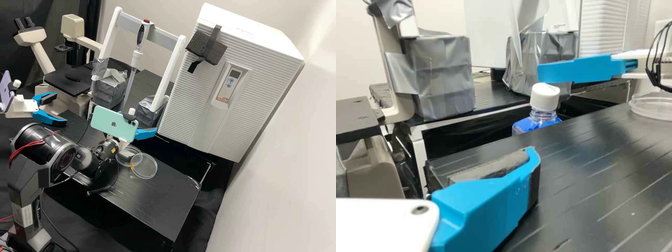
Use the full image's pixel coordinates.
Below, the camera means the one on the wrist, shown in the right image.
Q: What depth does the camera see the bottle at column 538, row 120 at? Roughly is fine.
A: Roughly 293 mm
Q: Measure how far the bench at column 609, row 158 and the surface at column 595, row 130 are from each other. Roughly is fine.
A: Roughly 63 mm
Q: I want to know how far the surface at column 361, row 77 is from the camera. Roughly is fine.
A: Roughly 879 mm
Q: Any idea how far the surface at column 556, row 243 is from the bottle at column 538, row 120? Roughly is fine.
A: Roughly 195 mm
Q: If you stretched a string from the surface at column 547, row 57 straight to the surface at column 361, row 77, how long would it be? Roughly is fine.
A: Roughly 799 mm
